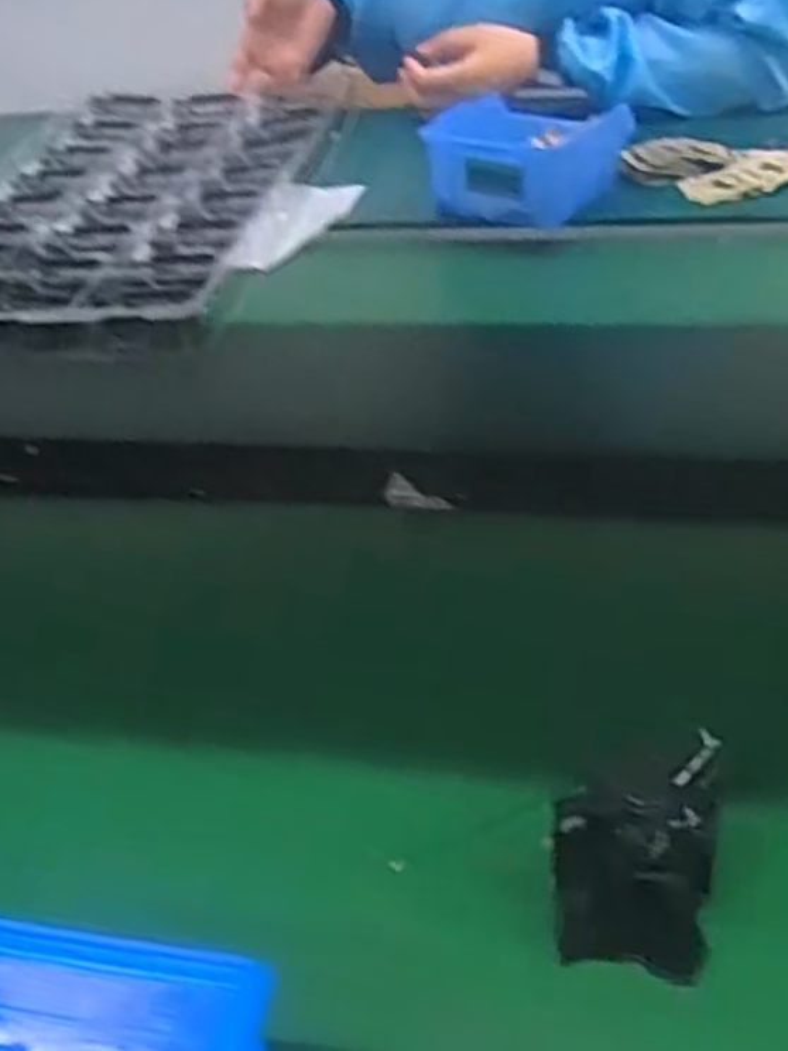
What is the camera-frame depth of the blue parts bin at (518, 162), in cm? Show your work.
Edge pixels: (419, 130), (626, 145)
Actual size across the line of sight ≈ 16.2 cm
Size in pixels = √((626 - 419)² + (145 - 130)²) = 208 px
Focal length ≈ 1050 px
Depth = focal length × actual size / size in pixels = 1050 × 16.2 / 208 = 81.8 cm
